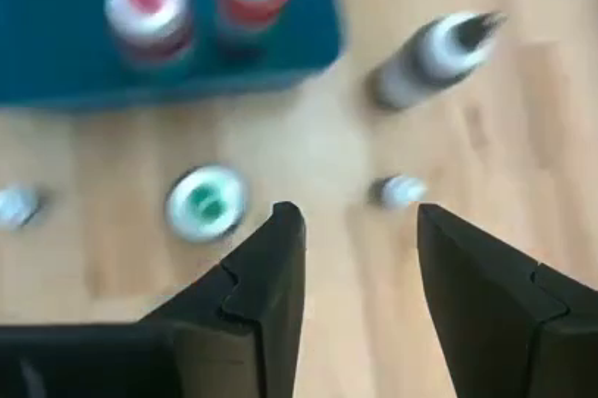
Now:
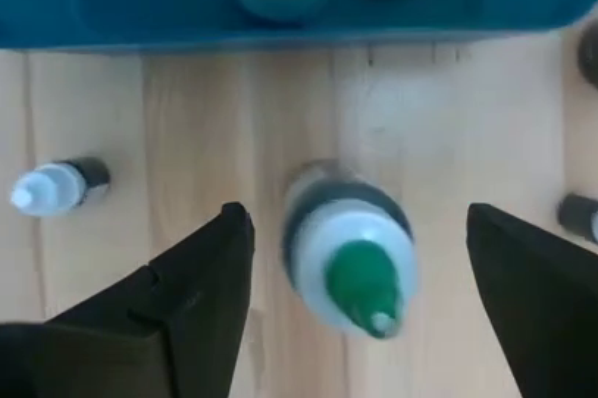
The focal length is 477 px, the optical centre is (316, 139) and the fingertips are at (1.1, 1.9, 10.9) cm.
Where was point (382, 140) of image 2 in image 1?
[244, 156]
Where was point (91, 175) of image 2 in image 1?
[36, 200]
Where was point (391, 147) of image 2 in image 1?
[250, 160]
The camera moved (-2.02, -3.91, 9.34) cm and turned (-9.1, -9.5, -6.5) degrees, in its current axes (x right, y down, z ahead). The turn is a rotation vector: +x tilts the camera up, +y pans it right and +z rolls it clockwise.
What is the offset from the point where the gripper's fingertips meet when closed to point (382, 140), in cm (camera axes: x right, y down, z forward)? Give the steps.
Match in image 1: (244, 156)
Lens distortion: small
With the camera's turn undone = (244, 156) rotated by (9.1, 9.5, 6.5) degrees = (326, 76)
Shift in y = 76 - 140 = -64 px
Pixels from centre = 76 - 139 = -63 px
Depth = (focal length · move down - pixels from centre · move ahead) / shift = (477 · (-3.91) - (-63) · 9.34) / (-64) = (-1865.07 - (-588.42)) / (-64) = -1276.65 / (-64) = 19.9 cm
Right of the camera = (x - centre x) · depth / focal length = (382 - 316) · 19.9 / 477 = 2.8 cm
Down from the camera = (y - centre y) · depth / focal length = (140 - 139) · 19.9 / 477 = 0.0 cm
From the fingertips = (right, down, depth) - fingertips = (2.8, 0.0, 19.9) - (1.1, 1.9, 10.9) = (1.7, -1.9, 9.0) cm
Would closing now pinch that exact spot? no
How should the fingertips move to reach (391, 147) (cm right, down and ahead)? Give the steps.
Match in image 1: (250, 160)
Lens distortion: small
With the camera's turn undone = (250, 160) rotated by (9.1, 9.5, 6.5) degrees = (332, 81)
Shift in y = 81 - 147 = -66 px
Pixels from centre = 81 - 139 = -58 px
Depth = (focal length · move down - pixels from centre · move ahead) / shift = (477 · (-3.91) - (-58) · 9.34) / (-66) = (-1865.07 - (-541.72)) / (-66) = -1323.35 / (-66) = 20.1 cm
Right of the camera = (x - centre x) · depth / focal length = (391 - 316) · 20.1 / 477 = 3.2 cm
Down from the camera = (y - centre y) · depth / focal length = (147 - 139) · 20.1 / 477 = 0.3 cm
From the fingertips = (right, down, depth) - fingertips = (3.2, 0.3, 20.1) - (1.1, 1.9, 10.9) = (2.1, -1.6, 9.2) cm
Would closing now pinch that exact spot? no
